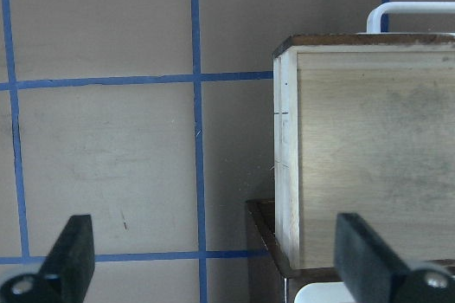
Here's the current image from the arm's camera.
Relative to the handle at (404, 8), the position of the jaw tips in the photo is lower.
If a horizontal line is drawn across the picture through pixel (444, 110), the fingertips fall below it.
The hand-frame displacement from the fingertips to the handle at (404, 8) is 7.3 in right, 3.8 in up and 9.4 in forward.
